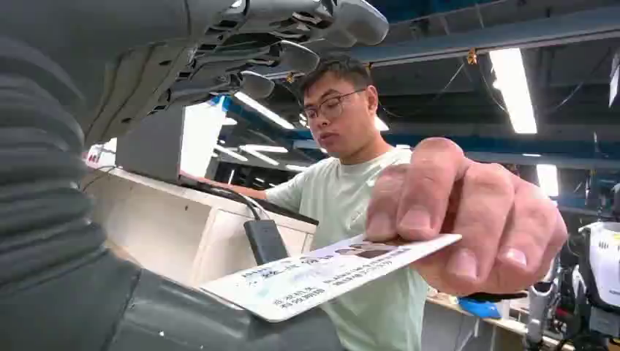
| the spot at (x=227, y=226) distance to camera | 0.395 metres |
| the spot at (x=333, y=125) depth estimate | 0.645 metres |
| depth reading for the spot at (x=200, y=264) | 0.375 metres |
